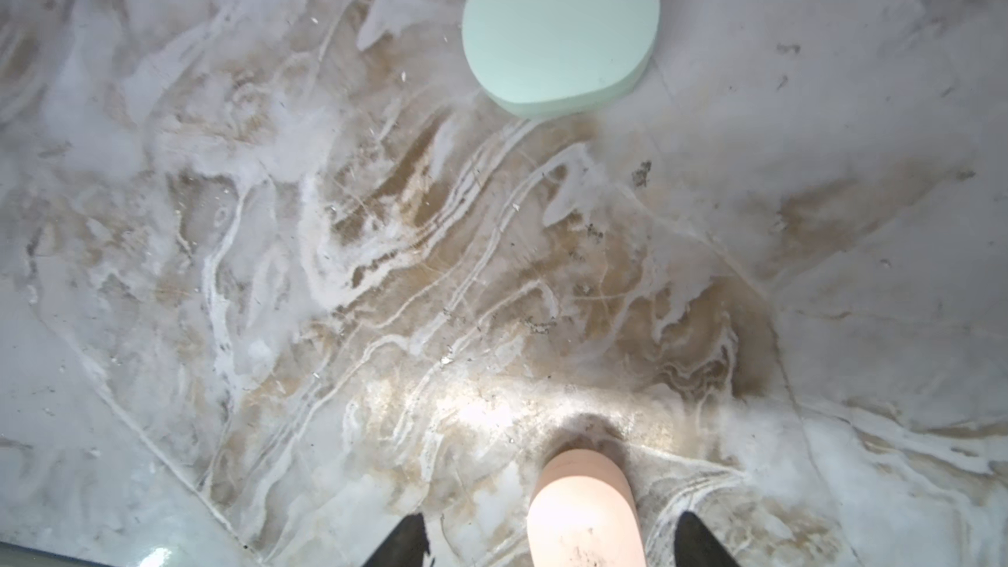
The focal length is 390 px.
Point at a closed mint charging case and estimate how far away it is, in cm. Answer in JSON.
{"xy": [560, 31], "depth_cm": 11.5}
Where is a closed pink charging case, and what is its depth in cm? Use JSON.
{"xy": [584, 553], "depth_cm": 13.7}
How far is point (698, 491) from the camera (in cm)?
15.7
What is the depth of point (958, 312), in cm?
13.4
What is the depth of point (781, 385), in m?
0.146
